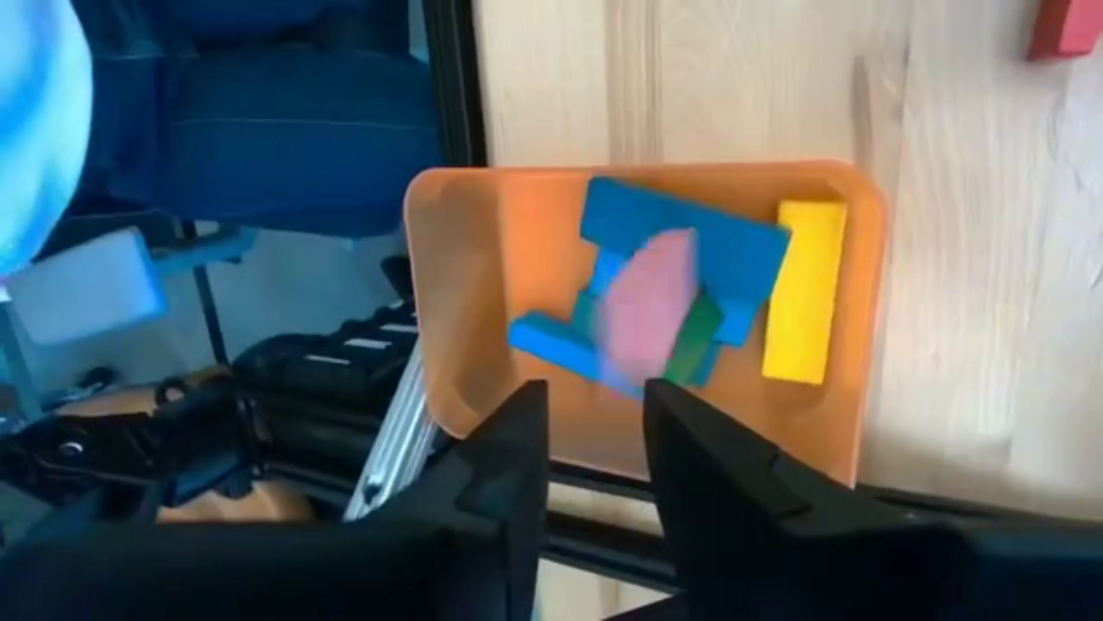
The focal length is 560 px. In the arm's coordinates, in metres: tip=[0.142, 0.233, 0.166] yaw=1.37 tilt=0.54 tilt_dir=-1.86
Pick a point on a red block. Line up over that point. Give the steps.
Red block: pixel (1071, 45)
Spot straight below the gripper: (755, 263)
Offset right in the picture ≈ 0.081 m
Offset up in the picture ≈ 0.075 m
Picture right, in the arm's axes = (cos(yaw), sin(yaw)) = (cos(1.37), sin(1.37)) = (0.199, 0.980)
Picture up, in the arm's axes = (-sin(yaw), cos(yaw)) = (-0.980, 0.199)
Move = offset right × picture right + offset up × picture up = 0.081 × (0.199, 0.980) + 0.075 × (-0.980, 0.199) = (-0.057, 0.094) m
Goal = tip + move = (0.142, 0.233) + (-0.057, 0.094) = (0.085, 0.327) m
Length of the move = √((-0.057)² + 0.094²) = 0.110 m
Already lined up (within 0.02 m)? 0.110 ≥ 0.02, so no
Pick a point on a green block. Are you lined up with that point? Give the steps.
Green block: pixel (702, 321)
Spot straight below the gripper: (755, 263)
Offset right in the picture ≈ -0.016 m
Offset up in the picture ≈ -0.025 m
Picture right, in the arm's axes = (cos(yaw), sin(yaw)) = (cos(1.37), sin(1.37)) = (0.199, 0.980)
Picture up, in the arm's axes = (-sin(yaw), cos(yaw)) = (-0.980, 0.199)
Move = offset right × picture right + offset up × picture up = -0.016 × (0.199, 0.980) + (-0.025) × (-0.980, 0.199) = (0.021, -0.021) m
Goal = tip + move = (0.142, 0.233) + (0.021, -0.021) = (0.163, 0.212) m
Length of the move = √(0.021² + (-0.021)²) = 0.030 m
Lined up (within 0.02 m)? 0.030 ≥ 0.02, so no
